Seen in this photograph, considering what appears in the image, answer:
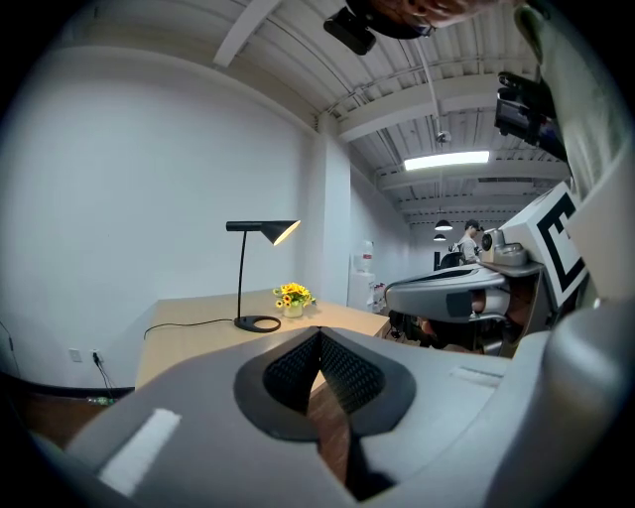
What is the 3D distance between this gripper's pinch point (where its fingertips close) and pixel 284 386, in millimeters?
57

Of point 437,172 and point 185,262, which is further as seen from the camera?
point 437,172

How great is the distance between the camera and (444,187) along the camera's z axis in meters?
3.141

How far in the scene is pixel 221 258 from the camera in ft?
3.178

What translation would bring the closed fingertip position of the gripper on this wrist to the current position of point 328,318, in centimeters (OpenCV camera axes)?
(5.1, 28.2, 60.8)

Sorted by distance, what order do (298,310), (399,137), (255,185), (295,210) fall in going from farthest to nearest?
(399,137)
(295,210)
(255,185)
(298,310)

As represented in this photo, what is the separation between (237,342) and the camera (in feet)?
1.447

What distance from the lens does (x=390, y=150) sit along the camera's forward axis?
2.229m

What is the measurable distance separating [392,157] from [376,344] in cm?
334.7

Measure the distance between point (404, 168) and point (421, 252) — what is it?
3.407m

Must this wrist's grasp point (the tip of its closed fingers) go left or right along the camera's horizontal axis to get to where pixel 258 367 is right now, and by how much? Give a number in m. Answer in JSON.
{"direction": "left", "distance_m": 0.032}

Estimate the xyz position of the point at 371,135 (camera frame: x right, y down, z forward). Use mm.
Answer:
(879, -1902, 1981)

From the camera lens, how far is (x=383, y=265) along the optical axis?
11.546ft

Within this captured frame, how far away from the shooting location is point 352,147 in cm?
230.3

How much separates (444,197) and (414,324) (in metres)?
4.655

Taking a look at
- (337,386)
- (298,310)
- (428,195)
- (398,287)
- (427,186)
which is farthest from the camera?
(428,195)

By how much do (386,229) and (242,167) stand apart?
3.573 m

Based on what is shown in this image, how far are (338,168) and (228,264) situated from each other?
62.05 inches

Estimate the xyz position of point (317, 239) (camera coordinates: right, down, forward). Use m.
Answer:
(0.008, -0.132, 1.494)

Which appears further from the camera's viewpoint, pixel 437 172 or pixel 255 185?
pixel 437 172

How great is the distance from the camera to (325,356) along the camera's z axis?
88 mm

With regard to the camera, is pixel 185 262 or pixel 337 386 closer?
pixel 337 386

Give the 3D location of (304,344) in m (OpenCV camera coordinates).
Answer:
(-0.008, 0.056, 0.082)

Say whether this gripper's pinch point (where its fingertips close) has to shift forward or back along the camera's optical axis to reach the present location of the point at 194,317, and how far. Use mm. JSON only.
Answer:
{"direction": "forward", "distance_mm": 450}

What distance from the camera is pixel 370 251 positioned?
78.30 inches

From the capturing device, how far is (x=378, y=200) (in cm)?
330.9

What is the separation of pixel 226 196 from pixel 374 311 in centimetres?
277.1
